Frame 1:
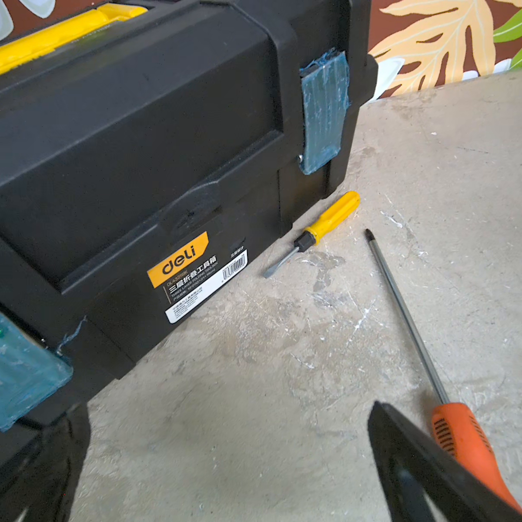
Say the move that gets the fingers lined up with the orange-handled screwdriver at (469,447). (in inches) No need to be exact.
The offset is 5 inches to the right and 3 inches down.
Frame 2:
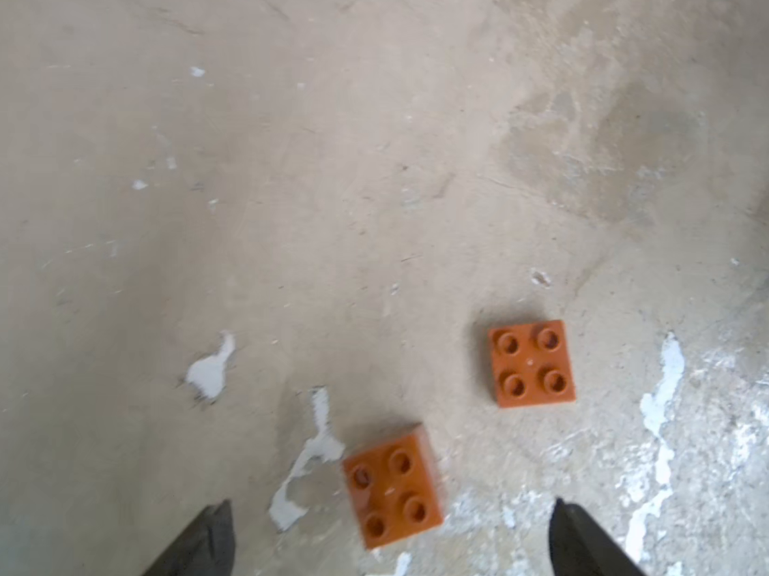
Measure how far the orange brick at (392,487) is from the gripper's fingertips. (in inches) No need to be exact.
3 inches in a straight line.
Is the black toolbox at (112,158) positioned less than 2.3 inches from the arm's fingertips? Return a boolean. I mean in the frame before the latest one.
False
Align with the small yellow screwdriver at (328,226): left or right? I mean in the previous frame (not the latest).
Right.
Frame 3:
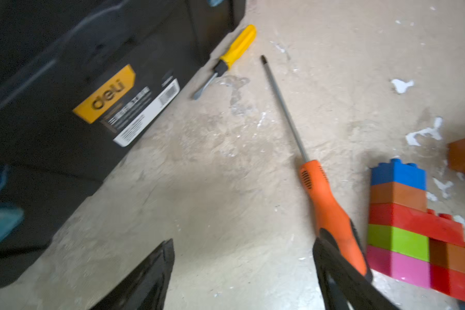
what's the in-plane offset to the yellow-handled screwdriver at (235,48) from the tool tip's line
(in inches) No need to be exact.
Translate 1 inch to the left and 4 inches up.
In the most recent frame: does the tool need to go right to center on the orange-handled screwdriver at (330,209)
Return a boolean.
True
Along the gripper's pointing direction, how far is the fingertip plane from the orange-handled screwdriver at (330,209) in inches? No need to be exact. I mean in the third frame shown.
2 inches.
